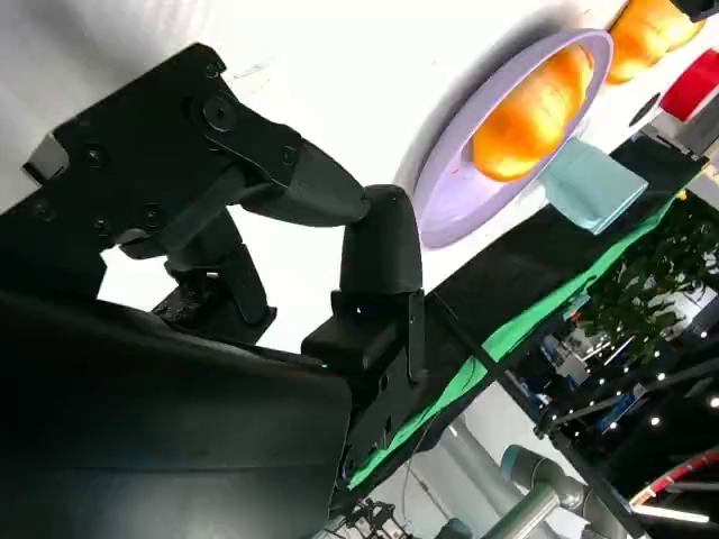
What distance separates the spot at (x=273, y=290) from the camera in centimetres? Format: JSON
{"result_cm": 30.8}
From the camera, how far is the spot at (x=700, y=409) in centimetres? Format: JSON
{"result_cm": 444.5}
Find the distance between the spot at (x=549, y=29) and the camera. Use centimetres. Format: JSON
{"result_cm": 28.9}
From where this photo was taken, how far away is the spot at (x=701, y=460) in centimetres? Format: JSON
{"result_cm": 440.9}
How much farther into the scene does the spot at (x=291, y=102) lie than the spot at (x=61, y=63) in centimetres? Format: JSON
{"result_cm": 6.6}
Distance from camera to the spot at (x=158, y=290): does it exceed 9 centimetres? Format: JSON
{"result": true}
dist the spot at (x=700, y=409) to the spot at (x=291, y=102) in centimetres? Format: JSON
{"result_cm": 570.0}
